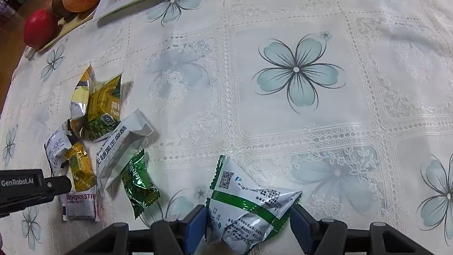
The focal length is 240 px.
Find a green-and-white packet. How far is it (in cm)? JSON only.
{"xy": [247, 213], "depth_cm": 13.4}
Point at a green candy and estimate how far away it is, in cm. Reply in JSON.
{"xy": [142, 194], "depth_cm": 17.5}
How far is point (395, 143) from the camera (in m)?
0.17
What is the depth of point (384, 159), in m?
0.17
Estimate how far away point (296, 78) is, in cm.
19.4
